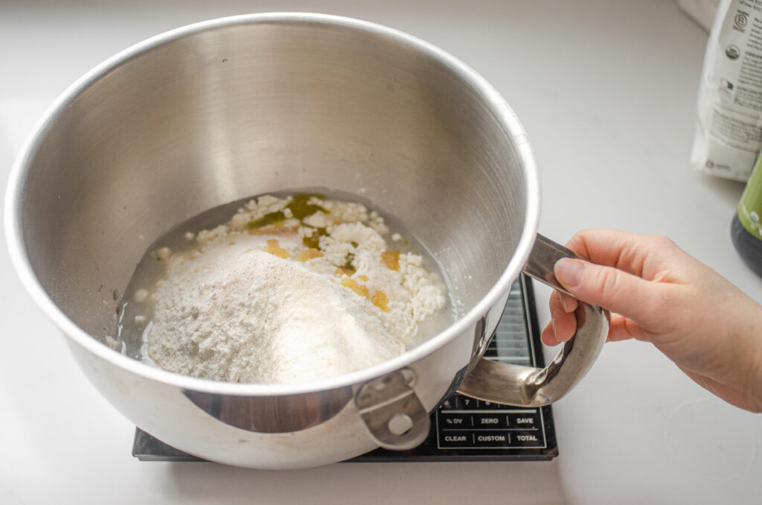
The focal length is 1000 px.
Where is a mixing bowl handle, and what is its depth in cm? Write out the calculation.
Position in the image: (560, 366)
Edges: (513, 404), (577, 257)
Size in the image = √((577 - 513)² + (404 - 257)²) = 160 px
Real size ≈ 7.6 cm
Distance from the camera = focal length × real size / size in the image = 1000 × 7.6 / 160 = 47.5 cm
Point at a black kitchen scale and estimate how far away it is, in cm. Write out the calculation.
Position in the image: (458, 411)
Edges: (135, 456), (544, 366)
Size in the image = √((544 - 135)² + (456 - 366)²) = 419 px
Real size ≈ 21.2 cm
Distance from the camera = focal length × real size / size in the image = 1000 × 21.2 / 419 = 50.6 cm
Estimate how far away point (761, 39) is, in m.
0.562
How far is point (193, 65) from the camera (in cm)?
56.6
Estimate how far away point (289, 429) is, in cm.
41.7
